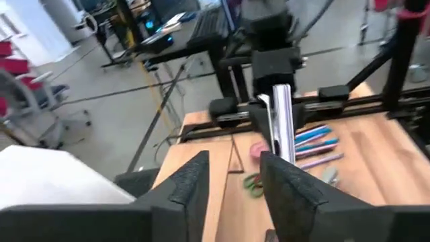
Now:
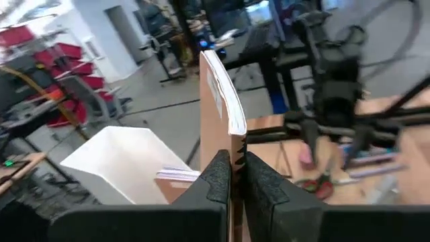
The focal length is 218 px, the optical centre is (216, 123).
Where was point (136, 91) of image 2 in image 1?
[73, 76]
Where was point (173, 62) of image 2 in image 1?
[116, 45]
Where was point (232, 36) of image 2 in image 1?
[179, 21]
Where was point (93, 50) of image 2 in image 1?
[10, 25]
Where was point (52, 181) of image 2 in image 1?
out of view
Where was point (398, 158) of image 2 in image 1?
[337, 147]
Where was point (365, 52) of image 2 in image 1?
[306, 42]
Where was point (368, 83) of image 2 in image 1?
[309, 71]
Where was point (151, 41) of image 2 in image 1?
[87, 19]
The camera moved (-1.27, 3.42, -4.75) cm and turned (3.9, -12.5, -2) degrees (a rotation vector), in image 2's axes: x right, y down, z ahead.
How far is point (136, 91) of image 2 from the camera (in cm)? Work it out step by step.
Match in image 1: (73, 76)
Lens distortion: small
Corrected for the turn = (73, 76) rotated by (-3.9, 12.5, 2) degrees = (136, 92)
Parallax in y = 92 − 91 = 1 px, too small to triangulate
Depth ≈ 504.4 cm
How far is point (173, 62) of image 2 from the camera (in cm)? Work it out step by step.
Match in image 1: (116, 45)
Lens distortion: small
Corrected for the turn = (116, 45) rotated by (-3.9, 12.5, 2) degrees = (173, 64)
Parallax in y = 64 − 62 = 2 px, too small to triangulate
Depth ≈ 464.4 cm
